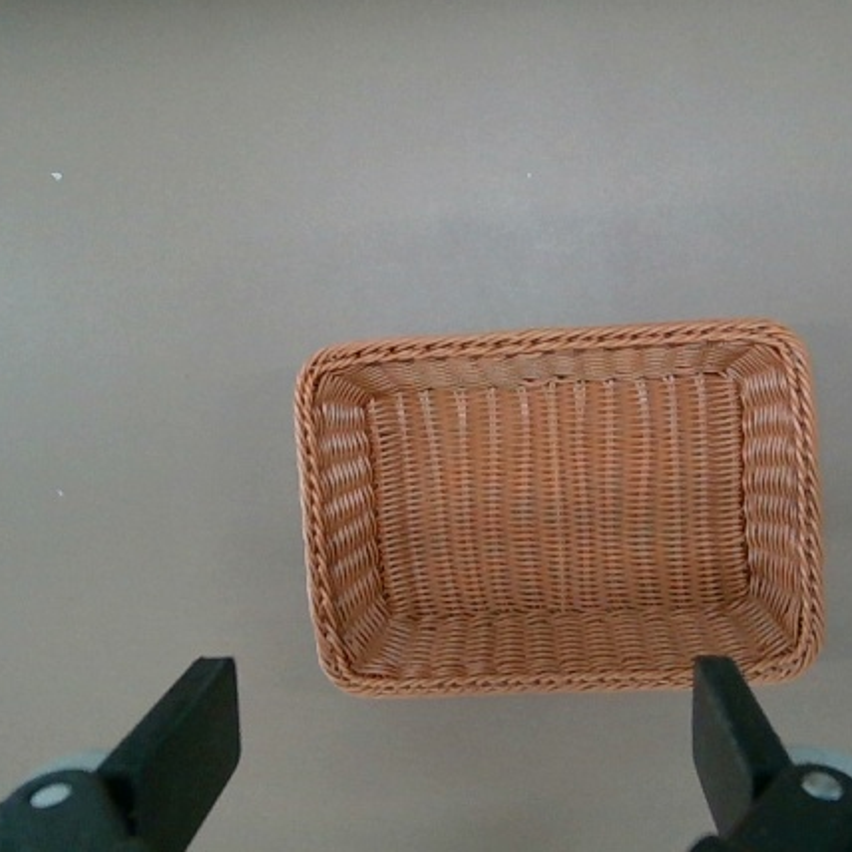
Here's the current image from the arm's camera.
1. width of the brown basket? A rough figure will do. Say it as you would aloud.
Twenty-four centimetres.
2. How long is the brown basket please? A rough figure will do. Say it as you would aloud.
Thirty-four centimetres.
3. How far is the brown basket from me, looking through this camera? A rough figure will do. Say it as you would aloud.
Fifty-eight centimetres.
